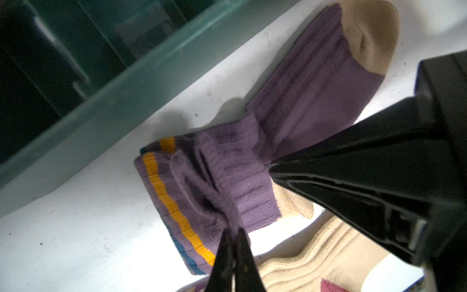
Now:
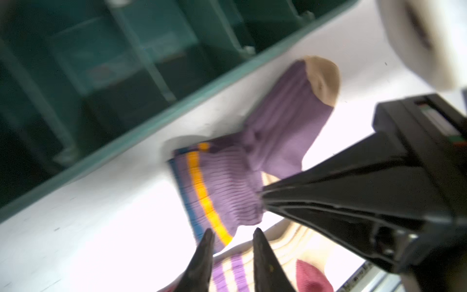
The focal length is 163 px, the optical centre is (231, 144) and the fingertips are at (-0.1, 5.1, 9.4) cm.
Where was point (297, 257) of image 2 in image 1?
[322, 277]
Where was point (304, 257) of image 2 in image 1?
[332, 277]
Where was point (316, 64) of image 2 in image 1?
[359, 8]
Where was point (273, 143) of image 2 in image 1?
[284, 135]
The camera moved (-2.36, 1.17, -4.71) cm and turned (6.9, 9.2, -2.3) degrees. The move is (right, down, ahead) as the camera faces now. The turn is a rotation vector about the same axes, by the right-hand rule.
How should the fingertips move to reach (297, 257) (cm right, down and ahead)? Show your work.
Match in image 1: (322, 277)
Lens distortion: small
Without the rotation = (322, 277) rotated by (-6.9, -9.2, 2.3) degrees = (292, 305)
Parallax in y = 305 - 257 = 48 px
Pixels from centre = 305 - 144 = 161 px
Depth = (focal length * move down - pixels from centre * move ahead) / parallax = (163 * 1.17 - 161 * (-4.71)) / 48 = (190.71 - (-758.31)) / 48 = 949.02 / 48 = 19.8 cm
Right of the camera: about 7.9 cm
Down from the camera: about 12.9 cm
Offset = (right, down, depth) - fingertips = (7.9, 12.9, 19.8) - (-0.1, 5.1, 9.4) = (8.0, 7.8, 10.4) cm
Between the fingers? no
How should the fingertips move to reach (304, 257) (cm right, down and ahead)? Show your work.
Match in image 1: (332, 277)
Lens distortion: small
Without the rotation = (332, 277) rotated by (-6.9, -9.2, 2.3) degrees = (302, 304)
Parallax in y = 304 - 257 = 47 px
Pixels from centre = 304 - 144 = 160 px
Depth = (focal length * move down - pixels from centre * move ahead) / parallax = (163 * 1.17 - 160 * (-4.71)) / 47 = (190.71 - (-753.6)) / 47 = 944.31 / 47 = 20.1 cm
Right of the camera: about 9.0 cm
Down from the camera: about 13.1 cm
Offset = (right, down, depth) - fingertips = (9.0, 13.1, 20.1) - (-0.1, 5.1, 9.4) = (9.1, 8.0, 10.7) cm
Between the fingers? no
